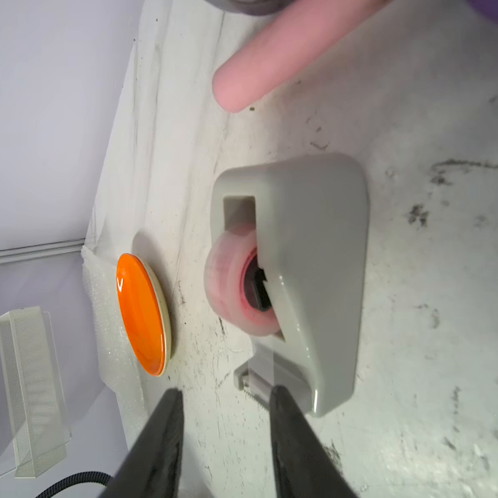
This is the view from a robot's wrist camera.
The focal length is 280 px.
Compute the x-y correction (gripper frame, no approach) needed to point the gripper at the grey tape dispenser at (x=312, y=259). Move the gripper 0.036 m to the right and 0.032 m up.
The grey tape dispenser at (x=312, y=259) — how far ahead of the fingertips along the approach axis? About 0.038 m, forward only.
